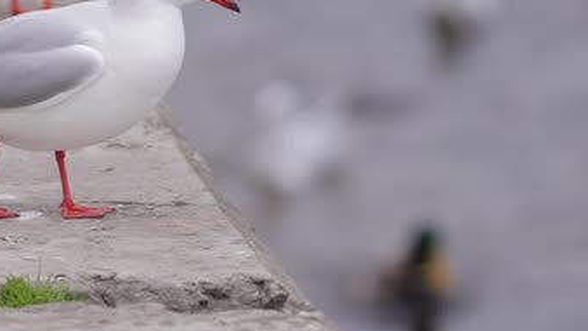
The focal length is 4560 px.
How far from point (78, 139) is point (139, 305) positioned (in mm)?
1339

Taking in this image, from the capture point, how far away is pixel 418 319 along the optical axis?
22881mm

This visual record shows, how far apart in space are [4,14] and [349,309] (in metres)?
8.42

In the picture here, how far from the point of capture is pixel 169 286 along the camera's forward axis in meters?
9.95

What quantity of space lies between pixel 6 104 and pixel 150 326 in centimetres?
152

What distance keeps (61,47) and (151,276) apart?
0.96 meters

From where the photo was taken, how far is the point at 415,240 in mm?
23158

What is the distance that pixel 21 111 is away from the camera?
10889 mm

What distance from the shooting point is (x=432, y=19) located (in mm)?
30023

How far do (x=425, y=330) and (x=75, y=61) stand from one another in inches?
466

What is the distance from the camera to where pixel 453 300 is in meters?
23.2

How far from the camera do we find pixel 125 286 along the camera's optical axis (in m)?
9.99

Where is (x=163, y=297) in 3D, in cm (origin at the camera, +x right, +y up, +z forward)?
(-28, -29, 992)

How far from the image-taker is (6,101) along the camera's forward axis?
35.5 ft

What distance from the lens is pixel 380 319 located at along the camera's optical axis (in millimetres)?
23097

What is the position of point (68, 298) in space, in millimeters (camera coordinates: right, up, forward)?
(-483, -286, 9763)

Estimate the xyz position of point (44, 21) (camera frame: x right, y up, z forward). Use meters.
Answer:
(-0.60, 0.35, 11.01)

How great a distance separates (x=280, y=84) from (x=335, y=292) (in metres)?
5.01
